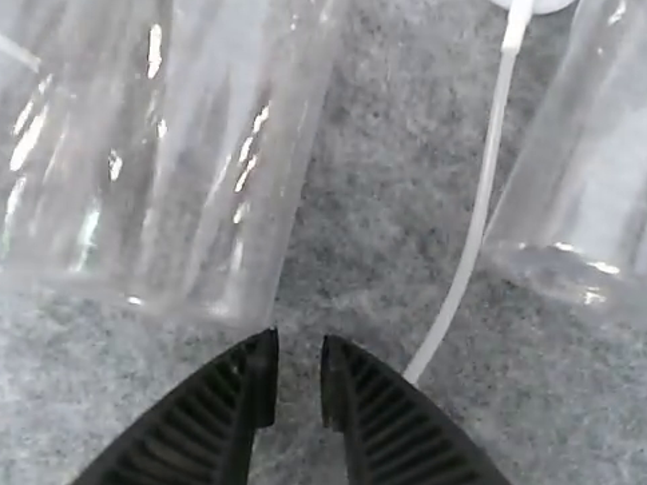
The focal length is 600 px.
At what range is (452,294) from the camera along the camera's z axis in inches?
5.63

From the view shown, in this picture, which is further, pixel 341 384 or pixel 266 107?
pixel 266 107

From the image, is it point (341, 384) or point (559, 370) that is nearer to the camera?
point (341, 384)

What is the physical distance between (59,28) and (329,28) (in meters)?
0.06

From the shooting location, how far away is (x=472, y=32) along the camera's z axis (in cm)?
15.1

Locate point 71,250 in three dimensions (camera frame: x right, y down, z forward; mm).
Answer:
(-56, 2, 136)

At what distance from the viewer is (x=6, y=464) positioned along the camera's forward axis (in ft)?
0.43

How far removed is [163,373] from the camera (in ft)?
0.44

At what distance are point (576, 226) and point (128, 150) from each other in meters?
0.11

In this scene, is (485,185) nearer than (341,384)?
No

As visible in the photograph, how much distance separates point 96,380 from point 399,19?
111mm

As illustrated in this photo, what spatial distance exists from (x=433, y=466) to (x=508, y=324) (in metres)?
0.06

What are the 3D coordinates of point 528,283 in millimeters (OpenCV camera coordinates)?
(50, 10, 146)

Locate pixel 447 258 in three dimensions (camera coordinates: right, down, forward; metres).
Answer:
(0.030, 0.004, 0.144)

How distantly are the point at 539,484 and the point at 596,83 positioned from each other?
0.10 m

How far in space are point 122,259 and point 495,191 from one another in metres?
0.09

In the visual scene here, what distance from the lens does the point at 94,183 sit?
13.8 cm

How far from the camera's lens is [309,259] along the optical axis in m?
0.14

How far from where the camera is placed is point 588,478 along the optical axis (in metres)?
0.14

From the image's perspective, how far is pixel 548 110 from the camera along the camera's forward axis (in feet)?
0.49

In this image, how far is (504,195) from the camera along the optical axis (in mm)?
147
